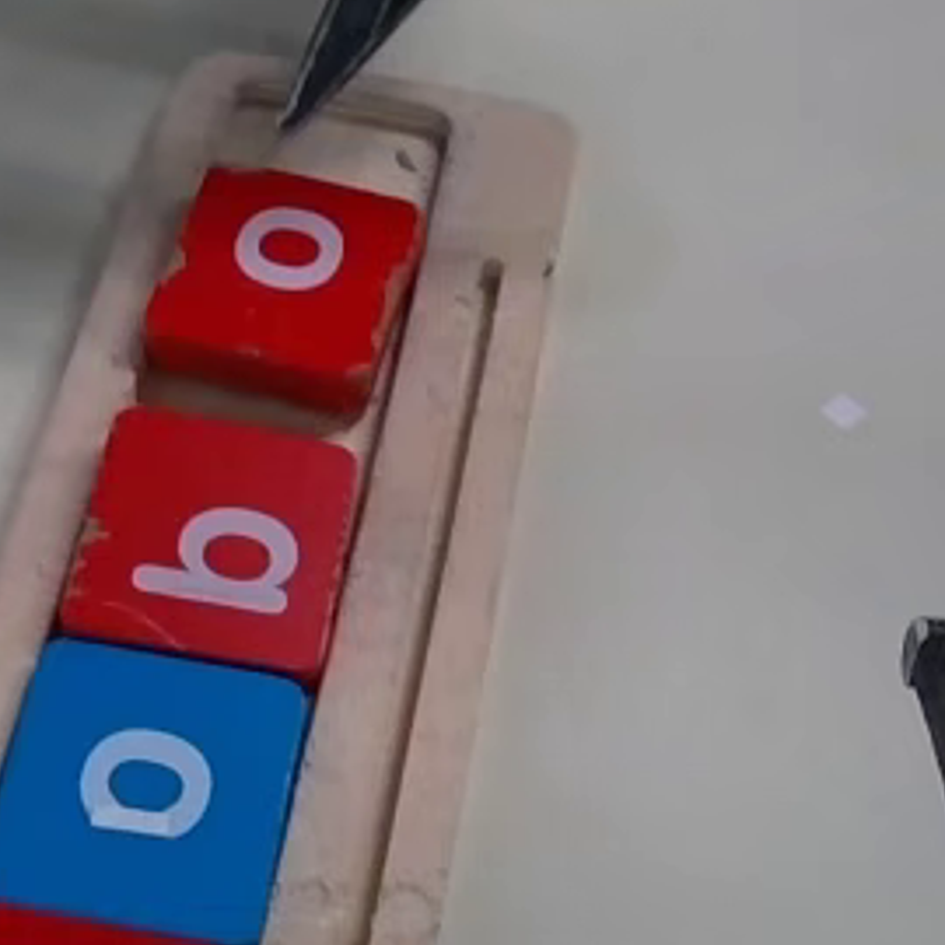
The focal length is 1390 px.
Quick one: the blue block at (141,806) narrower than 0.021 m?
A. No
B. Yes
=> A
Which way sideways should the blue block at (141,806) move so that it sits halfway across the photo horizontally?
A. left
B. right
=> B
